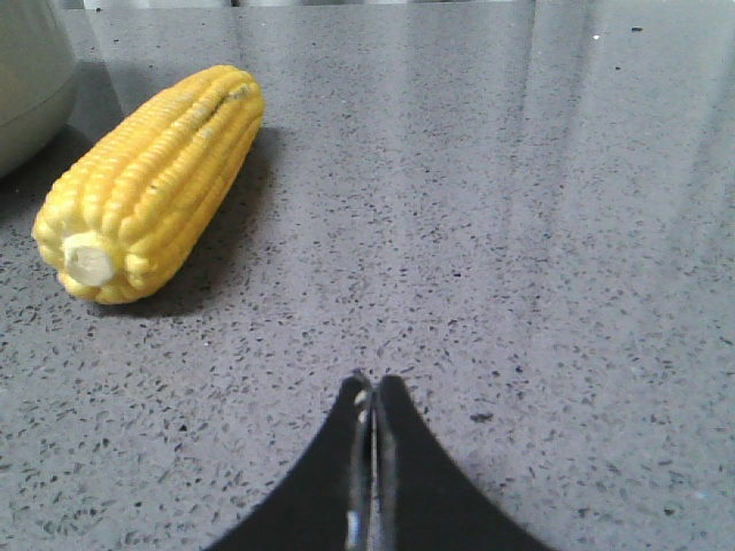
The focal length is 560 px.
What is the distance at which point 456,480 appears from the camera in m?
0.075

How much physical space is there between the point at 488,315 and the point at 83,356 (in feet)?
0.441

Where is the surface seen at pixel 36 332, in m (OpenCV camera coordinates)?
(-0.114, 0.023, 0.193)

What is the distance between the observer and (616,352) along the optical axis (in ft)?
0.588

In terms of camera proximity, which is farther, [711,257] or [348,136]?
[348,136]

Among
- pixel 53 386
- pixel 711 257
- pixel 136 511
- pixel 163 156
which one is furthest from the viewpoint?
pixel 711 257

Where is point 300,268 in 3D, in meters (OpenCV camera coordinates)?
(-0.028, 0.002, 0.218)

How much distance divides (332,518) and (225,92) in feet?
0.737

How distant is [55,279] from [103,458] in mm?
91

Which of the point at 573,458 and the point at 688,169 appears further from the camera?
the point at 688,169

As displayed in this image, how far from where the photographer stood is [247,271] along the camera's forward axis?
0.216m

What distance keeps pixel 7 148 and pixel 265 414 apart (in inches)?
7.10

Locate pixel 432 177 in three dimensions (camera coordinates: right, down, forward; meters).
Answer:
(0.029, -0.042, 0.273)

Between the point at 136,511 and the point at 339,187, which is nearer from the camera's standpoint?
the point at 136,511

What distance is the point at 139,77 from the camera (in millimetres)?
397

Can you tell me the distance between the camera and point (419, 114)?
33.4 cm

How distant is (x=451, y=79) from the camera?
37.9 cm

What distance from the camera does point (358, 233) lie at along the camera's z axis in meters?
0.235

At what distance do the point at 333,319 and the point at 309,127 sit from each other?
162 millimetres

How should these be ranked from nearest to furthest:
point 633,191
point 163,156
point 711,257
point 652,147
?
point 163,156
point 711,257
point 633,191
point 652,147

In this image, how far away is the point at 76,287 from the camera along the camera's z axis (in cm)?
18.6

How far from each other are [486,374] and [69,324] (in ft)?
0.465

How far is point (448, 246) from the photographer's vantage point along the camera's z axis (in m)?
0.227
